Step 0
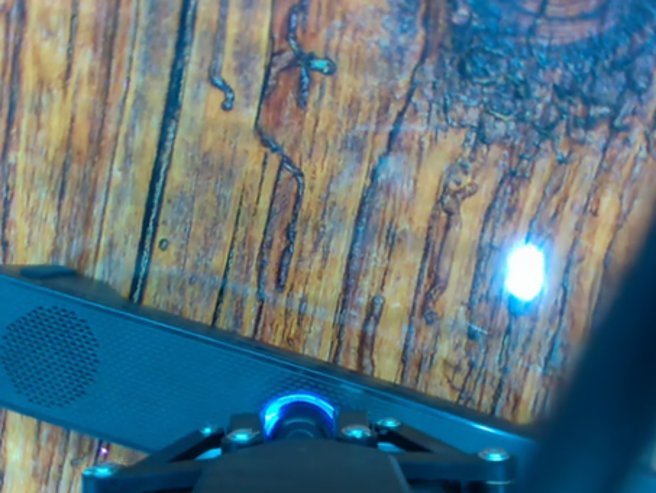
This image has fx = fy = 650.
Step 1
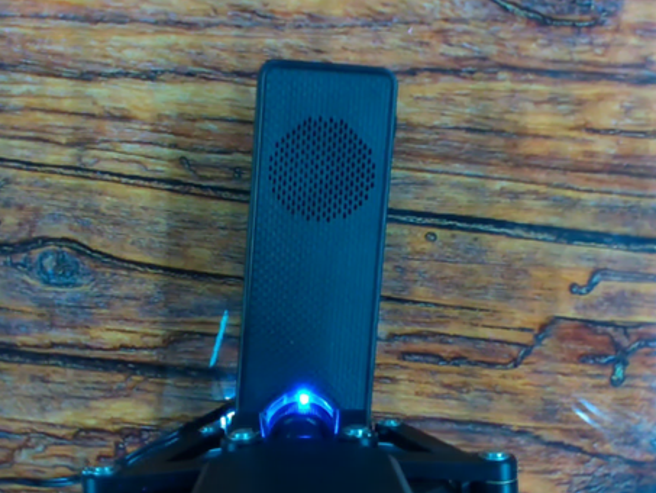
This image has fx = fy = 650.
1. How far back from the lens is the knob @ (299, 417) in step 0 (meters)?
0.269 m
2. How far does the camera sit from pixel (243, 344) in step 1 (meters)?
0.281 m
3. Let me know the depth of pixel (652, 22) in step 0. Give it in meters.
0.304 m
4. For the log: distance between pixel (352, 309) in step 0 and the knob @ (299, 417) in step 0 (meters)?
0.077 m
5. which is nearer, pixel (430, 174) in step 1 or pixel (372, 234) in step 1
pixel (372, 234) in step 1
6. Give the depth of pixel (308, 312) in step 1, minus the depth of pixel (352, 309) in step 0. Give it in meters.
-0.051 m
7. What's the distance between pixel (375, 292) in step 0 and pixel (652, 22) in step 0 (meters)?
0.177 m
